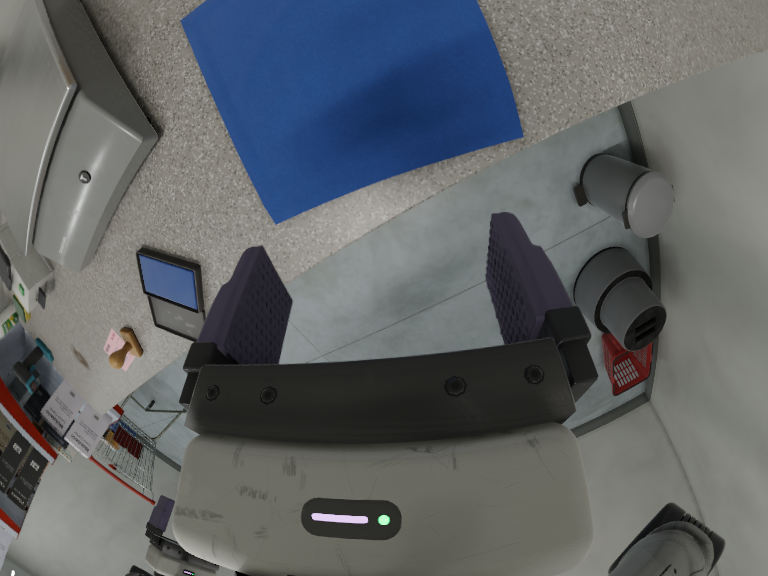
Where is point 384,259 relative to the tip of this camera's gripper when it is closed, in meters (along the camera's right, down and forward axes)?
(0.004, -0.114, 1.204)

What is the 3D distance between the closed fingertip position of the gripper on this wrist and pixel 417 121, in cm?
17.5

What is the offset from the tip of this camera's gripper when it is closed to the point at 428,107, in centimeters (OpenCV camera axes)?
(4.1, -14.6, 10.0)

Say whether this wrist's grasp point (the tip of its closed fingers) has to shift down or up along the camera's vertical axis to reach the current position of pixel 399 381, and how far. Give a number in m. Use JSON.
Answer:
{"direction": "down", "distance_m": 0.032}

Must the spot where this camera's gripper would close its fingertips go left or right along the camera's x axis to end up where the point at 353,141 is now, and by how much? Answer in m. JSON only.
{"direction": "left", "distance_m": 0.025}

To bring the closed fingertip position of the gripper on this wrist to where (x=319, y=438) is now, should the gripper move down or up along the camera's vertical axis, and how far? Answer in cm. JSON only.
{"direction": "down", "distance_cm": 4.3}

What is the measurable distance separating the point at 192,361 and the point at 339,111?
23.9 cm

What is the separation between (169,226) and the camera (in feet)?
1.01

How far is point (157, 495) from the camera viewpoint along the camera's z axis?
2776 mm

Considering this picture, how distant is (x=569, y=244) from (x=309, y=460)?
1.48 m

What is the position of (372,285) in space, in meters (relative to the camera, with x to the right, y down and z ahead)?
(-0.053, -0.012, 1.411)

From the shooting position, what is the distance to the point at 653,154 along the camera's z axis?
2.638 ft

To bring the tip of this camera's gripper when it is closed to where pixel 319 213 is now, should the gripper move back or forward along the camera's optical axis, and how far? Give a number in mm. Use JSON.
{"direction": "forward", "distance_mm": 164}

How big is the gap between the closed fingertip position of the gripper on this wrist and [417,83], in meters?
0.19

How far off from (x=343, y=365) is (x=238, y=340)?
0.162 ft

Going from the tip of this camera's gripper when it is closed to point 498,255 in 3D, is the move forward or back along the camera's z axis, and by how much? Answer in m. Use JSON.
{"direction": "back", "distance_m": 0.024}

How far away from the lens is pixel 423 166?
257mm

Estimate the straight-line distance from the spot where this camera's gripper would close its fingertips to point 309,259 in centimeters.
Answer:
21.0

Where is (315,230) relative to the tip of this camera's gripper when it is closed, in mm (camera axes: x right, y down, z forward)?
(-69, -48, 174)

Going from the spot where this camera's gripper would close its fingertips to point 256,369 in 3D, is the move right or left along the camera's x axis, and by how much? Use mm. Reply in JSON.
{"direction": "left", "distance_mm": 31}
